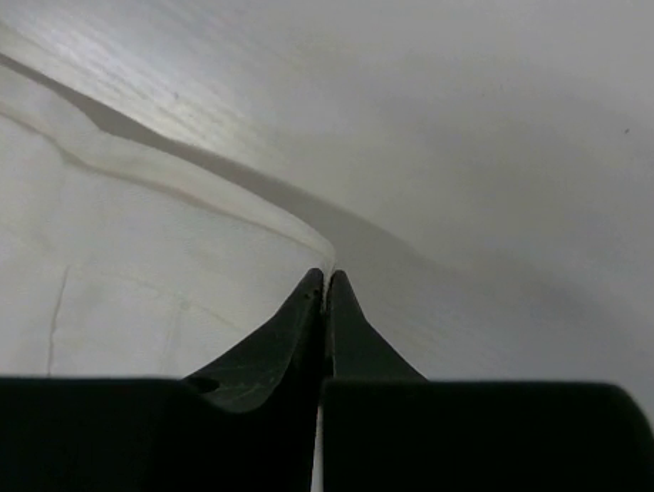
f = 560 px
How far into the scene is the spot at pixel (503, 60), counting from the camera? Round it. About 19 cm.
the spot at pixel (304, 20) further than 10 cm from cam
Write 1 for yes and 0 for no. 1
For this photo, is the spot at pixel (97, 478) or the spot at pixel (103, 119) closer to the camera? The spot at pixel (97, 478).
Camera distance of the spot at pixel (566, 341)? Round it. About 21 cm.
dist the spot at pixel (392, 14) to the spot at pixel (566, 341)? Round it. About 14 cm.
The spot at pixel (392, 14) is how far from the camera? Round it. About 19 cm.
The spot at pixel (250, 96) is how far from the camera? Round it. About 19 cm.
